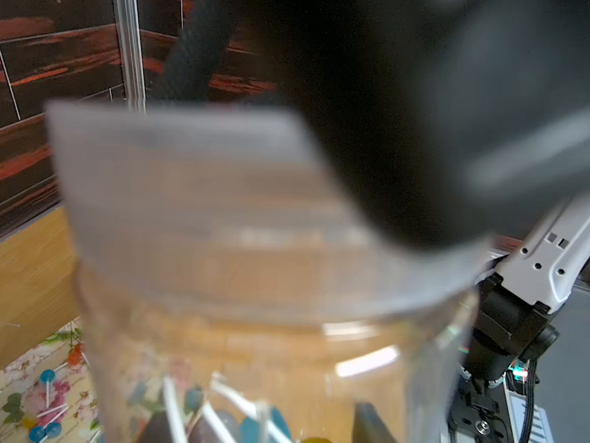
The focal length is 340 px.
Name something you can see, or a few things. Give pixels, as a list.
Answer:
- jar [263,354]
- white paper label [205,181]

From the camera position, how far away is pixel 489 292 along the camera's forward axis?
0.40m

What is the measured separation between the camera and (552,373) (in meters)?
0.50

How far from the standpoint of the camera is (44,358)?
371 millimetres

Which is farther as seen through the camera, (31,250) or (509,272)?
(31,250)

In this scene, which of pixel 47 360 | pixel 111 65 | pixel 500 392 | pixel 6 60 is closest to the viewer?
pixel 47 360

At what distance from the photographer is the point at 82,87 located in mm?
627

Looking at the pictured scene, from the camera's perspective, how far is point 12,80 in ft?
1.63

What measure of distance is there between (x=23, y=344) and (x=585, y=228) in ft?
2.05

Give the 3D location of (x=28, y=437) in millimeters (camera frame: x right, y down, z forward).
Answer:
(-272, 206, 305)

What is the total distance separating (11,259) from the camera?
483 mm

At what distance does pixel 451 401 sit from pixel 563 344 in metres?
0.24

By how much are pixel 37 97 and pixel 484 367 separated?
0.77 meters

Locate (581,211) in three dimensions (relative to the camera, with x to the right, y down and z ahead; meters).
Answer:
(0.263, -0.008, 0.349)

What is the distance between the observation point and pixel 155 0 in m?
0.66

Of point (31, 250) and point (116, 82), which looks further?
point (116, 82)

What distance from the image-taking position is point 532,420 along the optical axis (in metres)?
0.42

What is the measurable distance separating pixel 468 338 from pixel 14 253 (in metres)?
0.67
